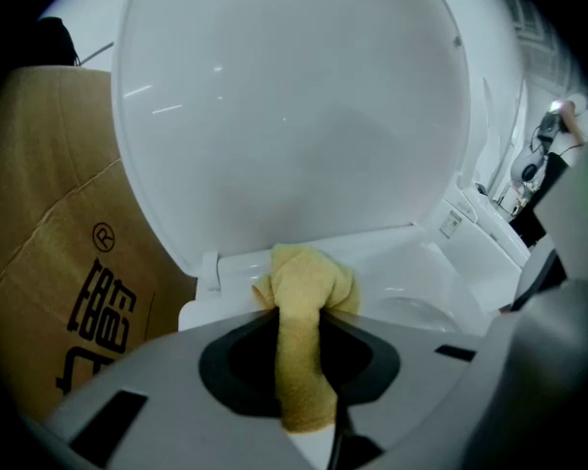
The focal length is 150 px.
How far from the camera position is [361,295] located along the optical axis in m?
0.13

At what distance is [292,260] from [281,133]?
0.313 ft

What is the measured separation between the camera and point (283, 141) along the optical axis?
0.280ft

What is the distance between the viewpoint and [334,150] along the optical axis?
98 millimetres

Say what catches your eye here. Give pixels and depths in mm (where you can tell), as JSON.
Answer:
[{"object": "yellow cloth", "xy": [308, 277], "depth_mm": 109}, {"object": "raised lid", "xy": [293, 123], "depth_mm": 80}, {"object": "cardboard box", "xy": [60, 267]}, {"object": "toilet seat", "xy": [413, 264], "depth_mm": 158}]

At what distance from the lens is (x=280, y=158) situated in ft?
0.30

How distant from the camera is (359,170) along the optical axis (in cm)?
11.4

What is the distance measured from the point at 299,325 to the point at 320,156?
0.387 feet

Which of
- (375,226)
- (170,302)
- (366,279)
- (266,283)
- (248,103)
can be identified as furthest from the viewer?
(170,302)

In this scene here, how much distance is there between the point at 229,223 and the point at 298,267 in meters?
0.07

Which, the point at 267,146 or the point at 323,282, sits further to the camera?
the point at 323,282

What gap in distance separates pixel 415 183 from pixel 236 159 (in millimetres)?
193

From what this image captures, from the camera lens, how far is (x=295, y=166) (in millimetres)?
99

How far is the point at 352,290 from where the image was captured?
12.2 cm

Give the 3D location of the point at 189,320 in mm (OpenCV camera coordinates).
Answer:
(-86, 70, 95)

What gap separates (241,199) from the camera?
0.335 ft

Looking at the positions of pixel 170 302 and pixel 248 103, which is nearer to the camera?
pixel 248 103

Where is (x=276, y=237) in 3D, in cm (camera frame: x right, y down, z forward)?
(-1.6, 0.3, 13.7)
